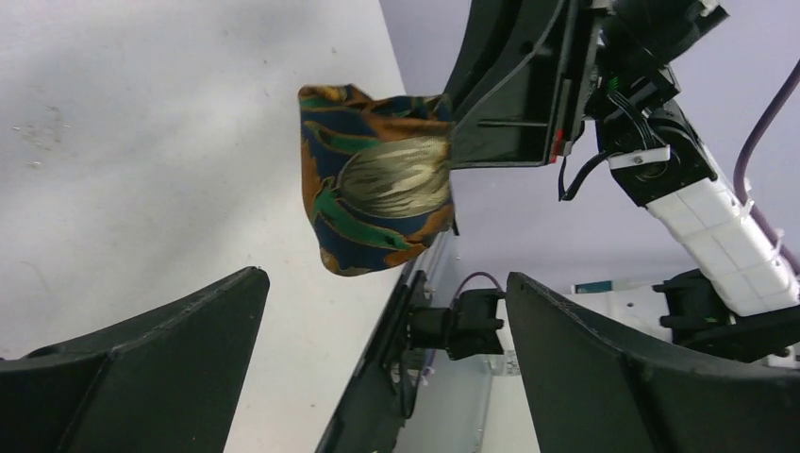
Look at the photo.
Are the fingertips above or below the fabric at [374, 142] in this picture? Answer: below
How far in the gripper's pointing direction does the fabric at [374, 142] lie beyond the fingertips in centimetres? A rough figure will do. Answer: about 3 cm
